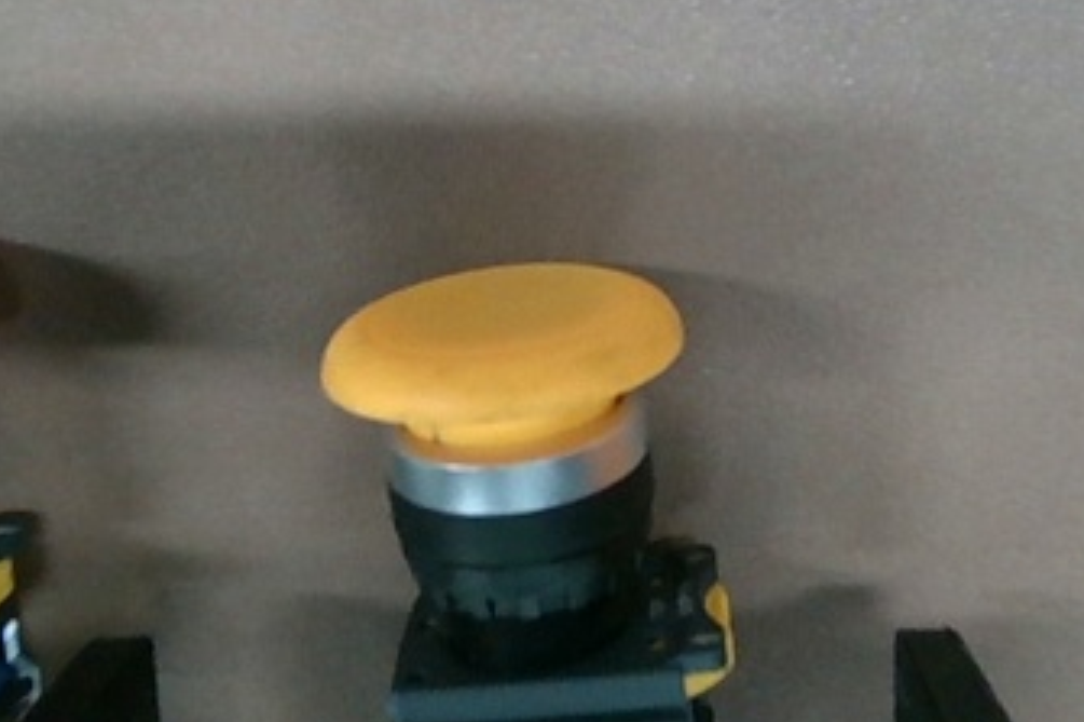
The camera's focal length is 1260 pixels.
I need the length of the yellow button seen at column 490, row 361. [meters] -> roughly 0.037 meters
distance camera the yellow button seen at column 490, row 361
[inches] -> roughly 5.0 inches
